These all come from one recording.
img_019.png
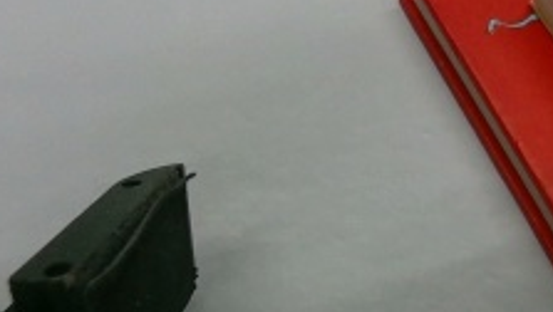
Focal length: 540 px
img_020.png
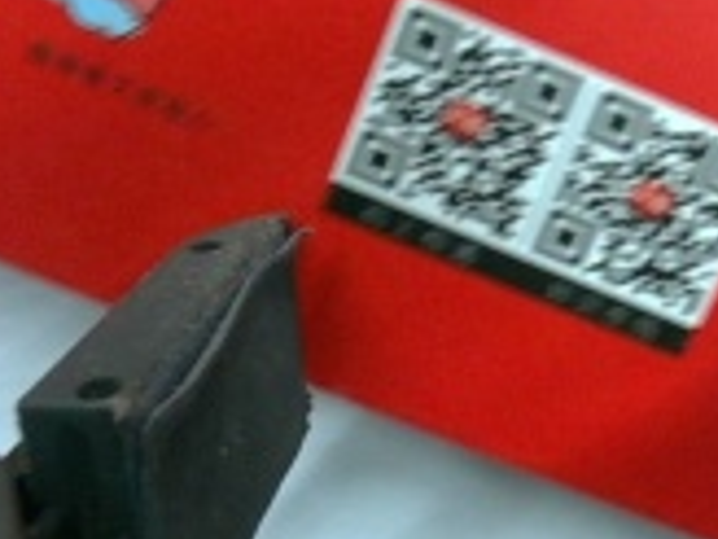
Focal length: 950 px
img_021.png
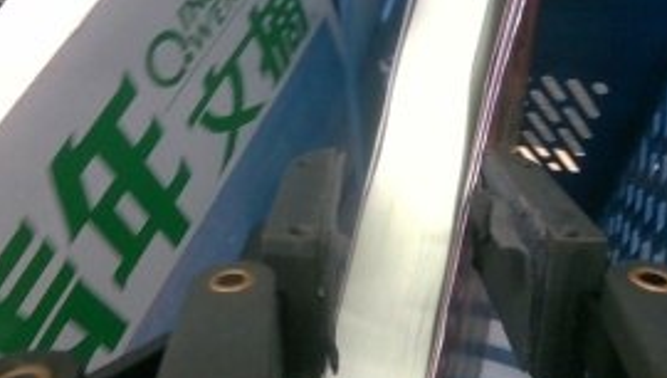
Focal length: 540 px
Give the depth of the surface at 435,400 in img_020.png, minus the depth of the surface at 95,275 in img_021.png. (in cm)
-4.3 cm
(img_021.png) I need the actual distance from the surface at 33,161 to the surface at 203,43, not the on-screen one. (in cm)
Approximately 5.7 cm
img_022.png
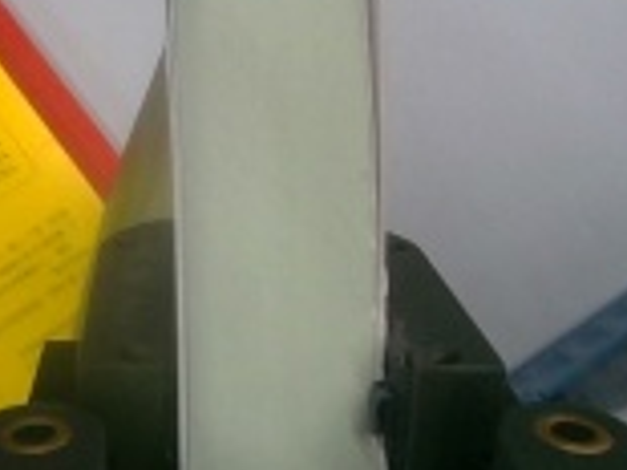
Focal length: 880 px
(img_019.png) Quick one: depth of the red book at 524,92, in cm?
Approximately 11.5 cm
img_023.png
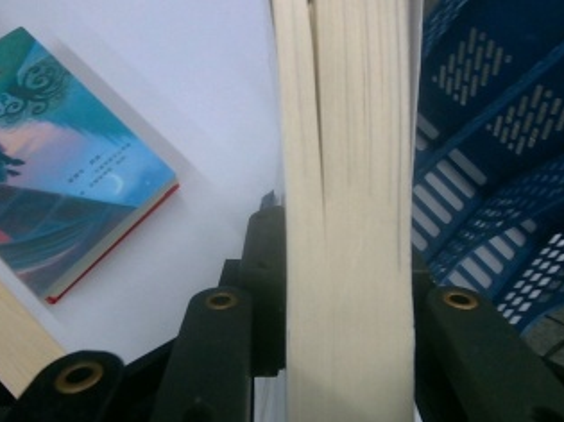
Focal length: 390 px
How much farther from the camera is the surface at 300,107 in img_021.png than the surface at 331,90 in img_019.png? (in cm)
7.5 cm
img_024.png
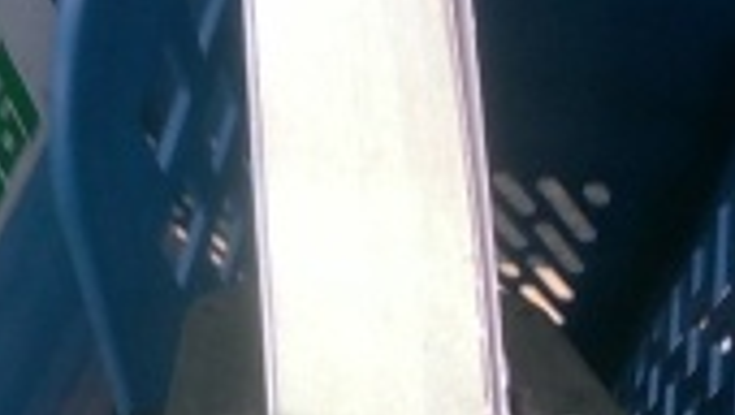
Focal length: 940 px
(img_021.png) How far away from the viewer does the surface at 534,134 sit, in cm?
Approximately 27.4 cm
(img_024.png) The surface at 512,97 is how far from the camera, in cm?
Approximately 20.4 cm
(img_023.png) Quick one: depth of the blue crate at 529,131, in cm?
Approximately 40.3 cm
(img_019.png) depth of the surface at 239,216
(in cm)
Approximately 11.8 cm
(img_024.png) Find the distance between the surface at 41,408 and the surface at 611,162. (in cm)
Approximately 13.7 cm
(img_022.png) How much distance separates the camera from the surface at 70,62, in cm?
Approximately 36.3 cm
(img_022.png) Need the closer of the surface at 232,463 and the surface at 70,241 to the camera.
The surface at 232,463
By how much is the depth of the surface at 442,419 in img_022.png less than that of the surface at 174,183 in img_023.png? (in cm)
32.7 cm
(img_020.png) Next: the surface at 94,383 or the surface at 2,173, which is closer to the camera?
The surface at 94,383
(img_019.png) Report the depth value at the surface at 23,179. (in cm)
Approximately 12.6 cm
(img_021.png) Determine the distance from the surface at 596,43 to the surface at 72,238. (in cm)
Approximately 19.2 cm
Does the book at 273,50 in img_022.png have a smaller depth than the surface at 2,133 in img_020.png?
Yes
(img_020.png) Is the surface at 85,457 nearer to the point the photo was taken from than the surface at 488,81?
Yes
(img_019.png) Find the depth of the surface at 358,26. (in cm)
Approximately 14.2 cm
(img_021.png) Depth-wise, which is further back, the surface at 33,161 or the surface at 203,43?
The surface at 203,43
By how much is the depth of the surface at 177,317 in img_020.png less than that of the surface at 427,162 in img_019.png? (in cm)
4.6 cm
